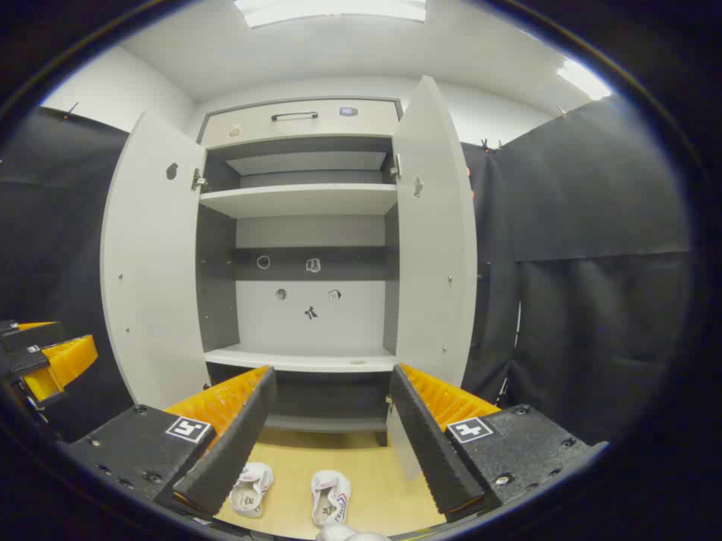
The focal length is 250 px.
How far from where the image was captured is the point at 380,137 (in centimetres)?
50.5

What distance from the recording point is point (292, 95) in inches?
18.22

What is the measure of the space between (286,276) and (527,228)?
1.059 metres

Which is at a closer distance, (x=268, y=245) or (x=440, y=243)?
(x=440, y=243)

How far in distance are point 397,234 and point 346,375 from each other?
522 mm

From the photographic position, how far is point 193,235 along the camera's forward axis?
0.443m

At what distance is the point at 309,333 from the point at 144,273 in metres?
0.548

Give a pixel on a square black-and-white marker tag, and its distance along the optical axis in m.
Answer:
(187, 428), 0.052 m

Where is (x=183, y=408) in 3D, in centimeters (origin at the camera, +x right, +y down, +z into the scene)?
(-8.0, 7.3, 7.0)

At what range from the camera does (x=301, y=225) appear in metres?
0.730

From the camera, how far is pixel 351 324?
2.476 ft

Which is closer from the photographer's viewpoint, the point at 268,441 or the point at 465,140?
the point at 268,441

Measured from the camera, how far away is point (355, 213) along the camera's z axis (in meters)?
0.729

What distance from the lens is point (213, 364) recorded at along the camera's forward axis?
1.599ft

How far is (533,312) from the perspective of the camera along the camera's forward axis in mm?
905

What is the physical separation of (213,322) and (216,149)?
519 mm

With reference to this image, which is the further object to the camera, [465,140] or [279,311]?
[465,140]

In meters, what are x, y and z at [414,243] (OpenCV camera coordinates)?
(0.097, -0.055, 0.429)
